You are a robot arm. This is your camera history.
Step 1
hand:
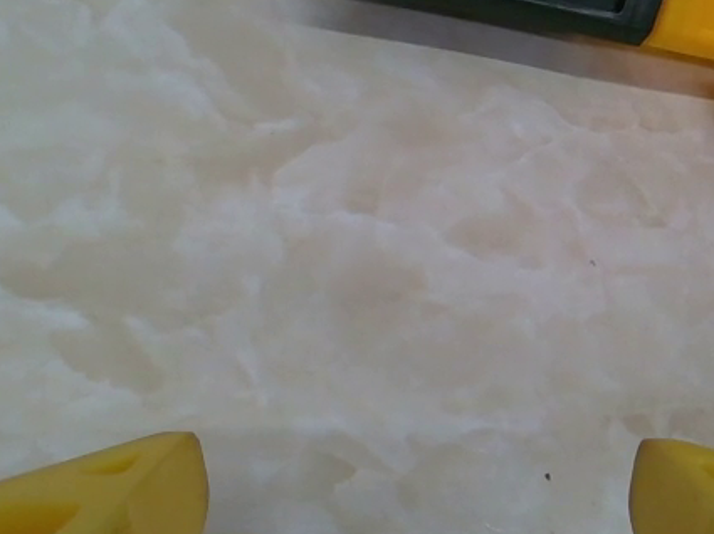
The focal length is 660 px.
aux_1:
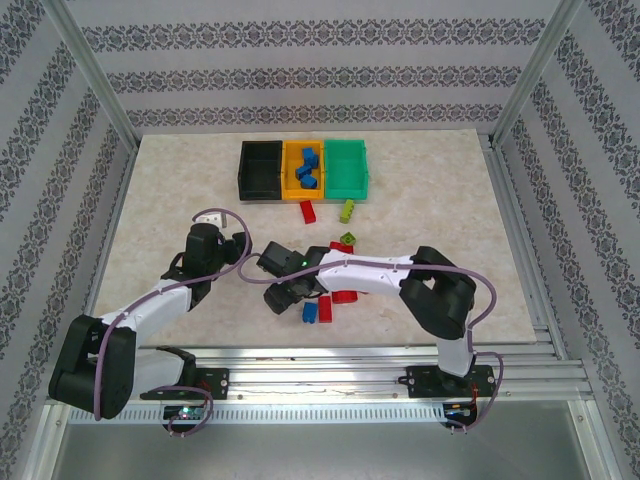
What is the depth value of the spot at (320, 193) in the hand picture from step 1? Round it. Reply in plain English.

Along the camera's viewing axis, the spot at (320, 193) in the hand picture from step 1 is 21 cm out.

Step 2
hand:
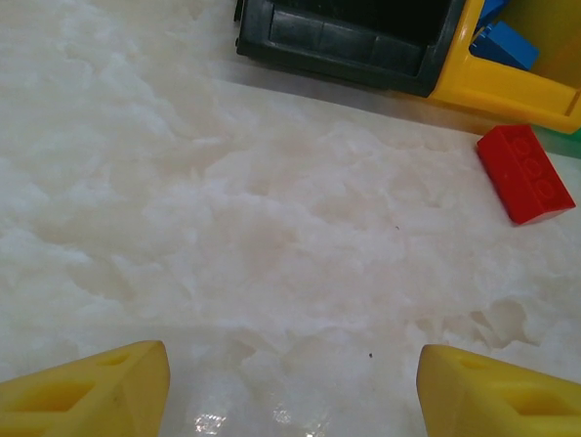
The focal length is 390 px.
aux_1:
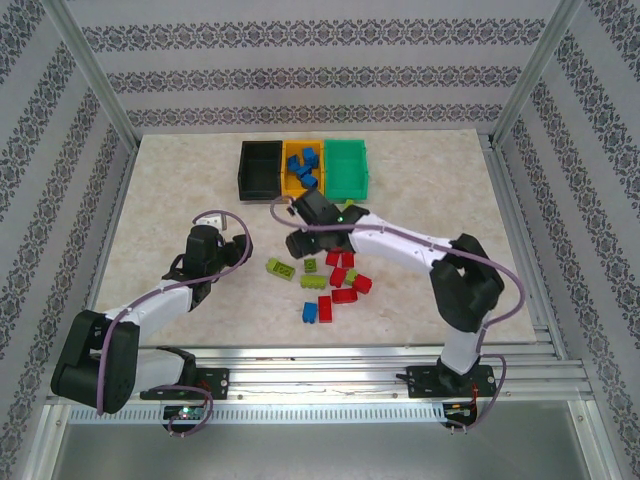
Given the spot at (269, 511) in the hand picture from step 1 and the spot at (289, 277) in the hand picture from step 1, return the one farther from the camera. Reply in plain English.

For the spot at (269, 511) in the hand picture from step 1 versus the spot at (289, 277) in the hand picture from step 1, the deeper object is the spot at (289, 277) in the hand picture from step 1.

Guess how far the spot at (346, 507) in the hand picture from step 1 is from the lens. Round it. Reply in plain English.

The picture puts the spot at (346, 507) in the hand picture from step 1 at a depth of 18 cm.

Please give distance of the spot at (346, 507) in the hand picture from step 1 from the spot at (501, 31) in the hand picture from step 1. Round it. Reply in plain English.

The direct distance between the spot at (346, 507) in the hand picture from step 1 and the spot at (501, 31) in the hand picture from step 1 works out to 19 cm.

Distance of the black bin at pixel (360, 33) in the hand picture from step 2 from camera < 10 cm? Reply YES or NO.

NO

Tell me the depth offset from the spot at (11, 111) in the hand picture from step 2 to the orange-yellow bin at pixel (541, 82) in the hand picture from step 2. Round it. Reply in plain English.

Along the depth axis, the orange-yellow bin at pixel (541, 82) in the hand picture from step 2 lies beyond the spot at (11, 111) in the hand picture from step 2 by 7 cm.

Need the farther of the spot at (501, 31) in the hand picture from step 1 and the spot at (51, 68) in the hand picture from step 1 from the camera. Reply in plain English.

Of the spot at (501, 31) in the hand picture from step 1 and the spot at (51, 68) in the hand picture from step 1, the one farther from the camera is the spot at (501, 31) in the hand picture from step 1.

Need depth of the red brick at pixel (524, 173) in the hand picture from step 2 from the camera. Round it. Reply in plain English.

Seen from the camera, the red brick at pixel (524, 173) in the hand picture from step 2 lies at a depth of 24 cm.

